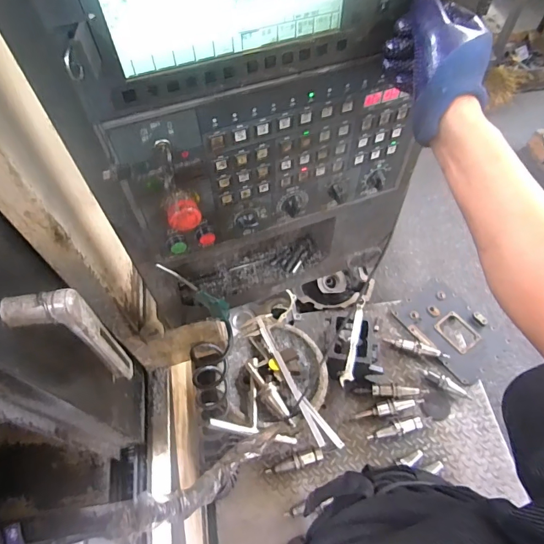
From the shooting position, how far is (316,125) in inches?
18.81

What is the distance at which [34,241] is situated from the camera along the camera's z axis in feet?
1.676

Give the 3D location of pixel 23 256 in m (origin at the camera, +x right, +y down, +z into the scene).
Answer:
(-0.331, -0.021, 0.530)

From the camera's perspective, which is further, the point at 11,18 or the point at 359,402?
the point at 359,402

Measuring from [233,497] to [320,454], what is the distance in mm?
303

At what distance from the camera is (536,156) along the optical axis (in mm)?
2052

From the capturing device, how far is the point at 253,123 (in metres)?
0.440

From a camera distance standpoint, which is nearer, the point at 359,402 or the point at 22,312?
the point at 22,312

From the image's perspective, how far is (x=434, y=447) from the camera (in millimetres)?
1272

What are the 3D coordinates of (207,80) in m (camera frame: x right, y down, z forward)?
(-0.061, -0.183, 0.380)

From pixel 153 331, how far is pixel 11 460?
92.6 cm

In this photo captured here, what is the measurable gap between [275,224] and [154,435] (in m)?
0.570

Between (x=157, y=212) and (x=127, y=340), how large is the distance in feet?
1.315

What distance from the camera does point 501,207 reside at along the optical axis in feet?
1.188

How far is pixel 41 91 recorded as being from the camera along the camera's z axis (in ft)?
1.129

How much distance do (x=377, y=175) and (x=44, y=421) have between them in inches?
24.84

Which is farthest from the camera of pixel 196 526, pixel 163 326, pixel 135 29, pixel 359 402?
pixel 359 402

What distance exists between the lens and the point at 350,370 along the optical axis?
1.221 metres

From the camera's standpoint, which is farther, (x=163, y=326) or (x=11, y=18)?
(x=163, y=326)

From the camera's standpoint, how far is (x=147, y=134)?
0.402 metres

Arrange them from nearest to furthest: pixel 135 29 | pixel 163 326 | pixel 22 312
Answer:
pixel 135 29 → pixel 22 312 → pixel 163 326

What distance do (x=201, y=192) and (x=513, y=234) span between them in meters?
0.340

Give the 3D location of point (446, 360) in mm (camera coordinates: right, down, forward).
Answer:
(608, 308, 1395)
